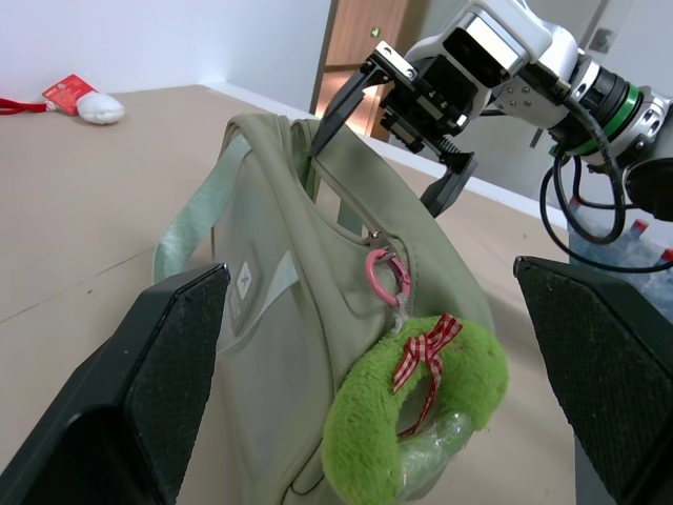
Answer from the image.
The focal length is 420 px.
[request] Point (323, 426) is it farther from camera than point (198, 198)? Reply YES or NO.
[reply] NO.
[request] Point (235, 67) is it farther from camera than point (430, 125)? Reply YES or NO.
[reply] YES.
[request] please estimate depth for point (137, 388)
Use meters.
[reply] 0.059m.
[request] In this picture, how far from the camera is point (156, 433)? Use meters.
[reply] 0.063m.
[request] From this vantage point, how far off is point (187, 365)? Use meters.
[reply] 0.076m.
